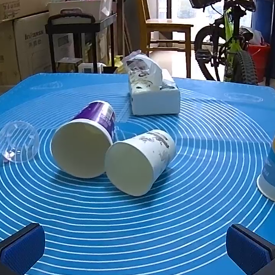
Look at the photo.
The range from the camera to the purple cup located at (x=85, y=145) is 0.354 m.
In reality, the white cup located at (x=138, y=161) is 0.062 m wide.
From one end to the other, the white cup located at (x=138, y=161) is roughly 0.092 m.
Relative to the camera, the white cup located at (x=138, y=161) sits at a depth of 0.322 m.
